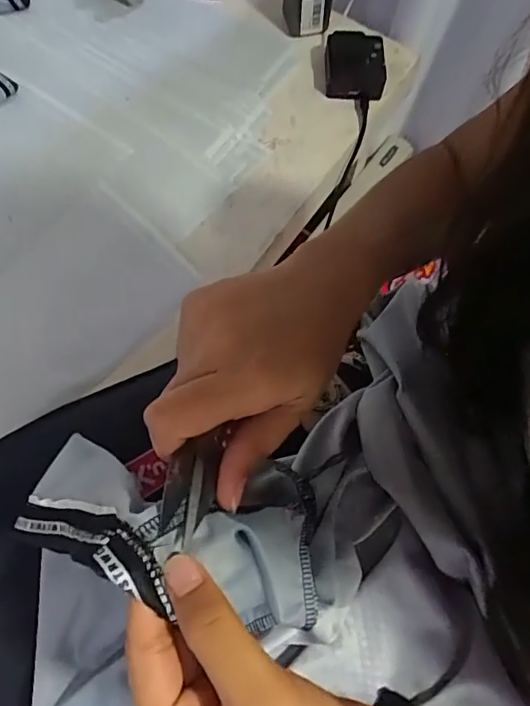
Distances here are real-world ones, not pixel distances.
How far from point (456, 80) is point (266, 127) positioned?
11.75 inches

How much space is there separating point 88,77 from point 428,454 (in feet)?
2.03

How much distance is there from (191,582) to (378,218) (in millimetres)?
257

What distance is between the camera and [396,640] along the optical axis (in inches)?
12.36

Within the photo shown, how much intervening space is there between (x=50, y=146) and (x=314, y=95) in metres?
0.33

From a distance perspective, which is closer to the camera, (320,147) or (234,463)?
(234,463)

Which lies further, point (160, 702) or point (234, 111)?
point (234, 111)

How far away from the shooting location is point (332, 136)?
2.157 feet

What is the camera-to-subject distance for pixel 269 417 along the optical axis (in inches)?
8.83

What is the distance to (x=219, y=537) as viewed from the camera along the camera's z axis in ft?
0.67

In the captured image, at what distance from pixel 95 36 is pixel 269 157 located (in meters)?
0.28

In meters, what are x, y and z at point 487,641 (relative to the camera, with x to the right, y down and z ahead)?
(0.134, 0.173, 0.318)

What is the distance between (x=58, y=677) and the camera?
1.005 feet

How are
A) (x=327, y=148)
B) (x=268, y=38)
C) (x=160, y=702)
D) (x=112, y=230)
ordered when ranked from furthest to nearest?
(x=268, y=38) > (x=327, y=148) > (x=112, y=230) > (x=160, y=702)

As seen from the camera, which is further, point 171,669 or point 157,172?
point 157,172

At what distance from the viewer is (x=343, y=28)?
65.9 cm

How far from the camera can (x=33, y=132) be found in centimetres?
59.8

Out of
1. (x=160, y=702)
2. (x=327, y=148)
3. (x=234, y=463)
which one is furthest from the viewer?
(x=327, y=148)

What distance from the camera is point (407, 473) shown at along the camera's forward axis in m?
0.33

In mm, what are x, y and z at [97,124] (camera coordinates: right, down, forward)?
(-196, -268, 621)

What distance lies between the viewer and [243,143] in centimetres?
63.5

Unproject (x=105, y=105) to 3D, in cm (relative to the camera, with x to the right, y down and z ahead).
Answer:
(-19.5, -30.3, 64.8)

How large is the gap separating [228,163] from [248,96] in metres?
0.10
